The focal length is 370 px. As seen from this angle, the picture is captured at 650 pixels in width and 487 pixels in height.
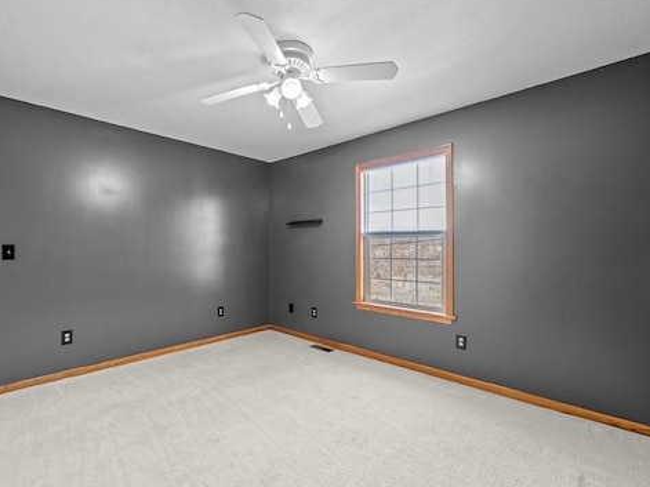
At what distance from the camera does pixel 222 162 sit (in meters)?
4.70

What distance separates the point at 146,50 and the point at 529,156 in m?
2.91

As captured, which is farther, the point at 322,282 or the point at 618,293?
the point at 322,282

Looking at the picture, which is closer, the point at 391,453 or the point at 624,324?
the point at 391,453

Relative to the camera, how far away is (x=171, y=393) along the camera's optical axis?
2.91 meters

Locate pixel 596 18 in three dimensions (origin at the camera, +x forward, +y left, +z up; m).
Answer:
(2.27, -1.48, 1.24)

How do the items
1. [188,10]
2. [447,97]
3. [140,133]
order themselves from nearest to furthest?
1. [188,10]
2. [447,97]
3. [140,133]

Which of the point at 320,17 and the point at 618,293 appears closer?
the point at 320,17

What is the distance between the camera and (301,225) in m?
4.87

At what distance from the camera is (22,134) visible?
2.98 meters

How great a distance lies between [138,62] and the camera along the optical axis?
8.01 feet

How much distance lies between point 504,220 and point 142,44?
2984 millimetres

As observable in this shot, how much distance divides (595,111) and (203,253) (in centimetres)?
388

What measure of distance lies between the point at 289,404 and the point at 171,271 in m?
2.17

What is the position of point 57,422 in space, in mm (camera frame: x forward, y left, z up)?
(2341, 1837, -1229)

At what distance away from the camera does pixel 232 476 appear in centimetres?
190

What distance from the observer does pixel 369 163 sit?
165 inches

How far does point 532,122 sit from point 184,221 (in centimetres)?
351

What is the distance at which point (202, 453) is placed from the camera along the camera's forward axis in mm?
2102

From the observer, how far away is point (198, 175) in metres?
4.40

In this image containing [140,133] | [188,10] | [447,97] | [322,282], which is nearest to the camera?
[188,10]

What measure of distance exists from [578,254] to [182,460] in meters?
3.01

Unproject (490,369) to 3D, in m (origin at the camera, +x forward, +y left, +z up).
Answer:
(3.30, -1.37, -1.06)
